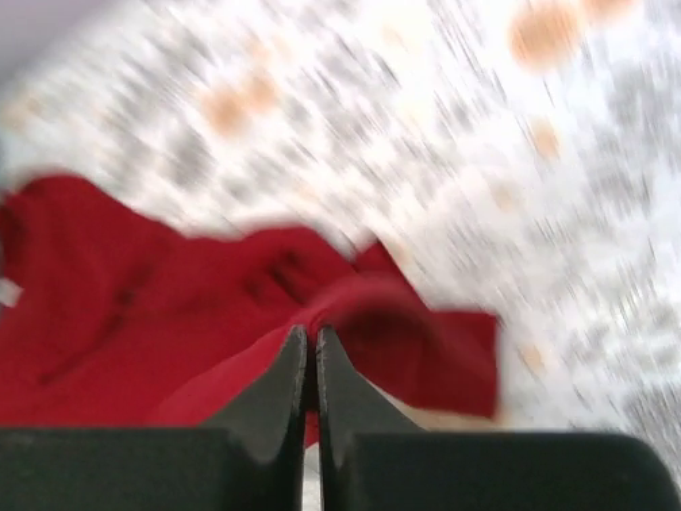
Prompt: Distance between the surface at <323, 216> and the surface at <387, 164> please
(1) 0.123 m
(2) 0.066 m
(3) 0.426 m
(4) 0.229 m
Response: 2

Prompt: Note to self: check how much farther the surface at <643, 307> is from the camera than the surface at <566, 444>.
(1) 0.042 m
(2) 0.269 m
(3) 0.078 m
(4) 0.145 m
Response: 2

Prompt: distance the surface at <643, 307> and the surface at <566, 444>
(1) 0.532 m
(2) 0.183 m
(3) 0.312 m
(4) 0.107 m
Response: 3

